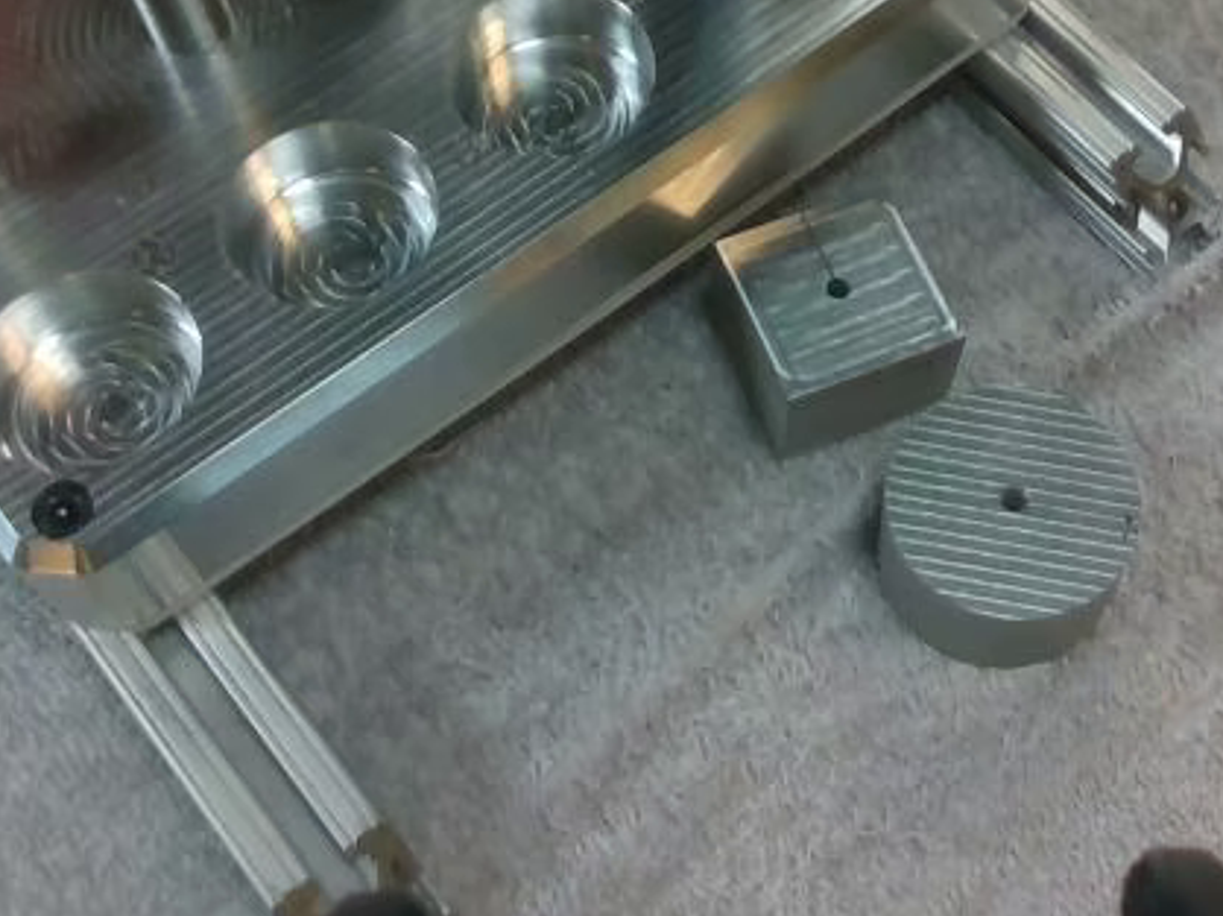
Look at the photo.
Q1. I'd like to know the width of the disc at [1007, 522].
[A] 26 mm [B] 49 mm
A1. B

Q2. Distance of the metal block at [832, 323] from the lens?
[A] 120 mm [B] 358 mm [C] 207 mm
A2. B

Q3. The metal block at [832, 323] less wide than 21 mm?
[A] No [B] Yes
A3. A

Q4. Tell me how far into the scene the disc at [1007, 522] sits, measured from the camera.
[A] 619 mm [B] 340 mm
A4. B

